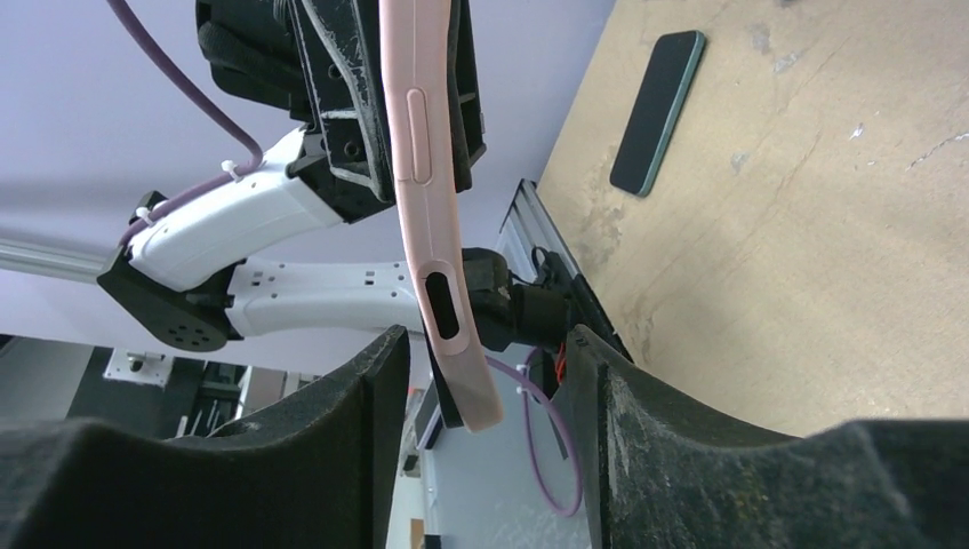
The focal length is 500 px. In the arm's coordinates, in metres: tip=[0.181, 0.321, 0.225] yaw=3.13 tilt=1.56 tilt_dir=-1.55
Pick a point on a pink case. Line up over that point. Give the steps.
Pink case: pixel (415, 90)
Where the gripper would land: (948, 425)
Error right in the picture ≈ 0.067 m, after correcting for the viewing angle (in raw pixels, the point is left of the landing spot)
Error up in the picture ≈ 0.005 m
Picture right, in the arm's axes = (cos(yaw), sin(yaw)) = (cos(3.13), sin(3.13)) = (-1.000, 0.012)
Picture up, in the arm's axes = (-sin(yaw), cos(yaw)) = (-0.012, -1.000)
Move = error right * picture right + error up * picture up = 0.067 * (-1.000, 0.012) + 0.005 * (-0.012, -1.000) = (-0.067, -0.004) m
New position = tip + move = (0.181, 0.321) + (-0.067, -0.004) = (0.114, 0.317) m
Length of the move = sqrt((-0.067)^2 + (-0.004)^2) = 0.067 m
Lined up to begin with (within 0.02 m)? 0.067 >= 0.02, so no
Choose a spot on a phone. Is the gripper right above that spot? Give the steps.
Phone: pixel (678, 50)
Where the gripper would land: (948, 425)
Error right in the picture ≈ -0.031 m
Error up in the picture ≈ 0.347 m
Picture right, in the arm's axes = (cos(yaw), sin(yaw)) = (cos(3.13), sin(3.13)) = (-1.000, 0.012)
Picture up, in the arm's axes = (-sin(yaw), cos(yaw)) = (-0.012, -1.000)
Move = error right * picture right + error up * picture up = -0.031 * (-1.000, 0.012) + 0.347 * (-0.012, -1.000) = (0.027, -0.347) m
New position = tip + move = (0.181, 0.321) + (0.027, -0.347) = (0.208, -0.026) m
Length of the move = sqrt(0.027^2 + (-0.347)^2) = 0.348 m
Lined up (within 0.02 m)? 0.348 >= 0.02, so no
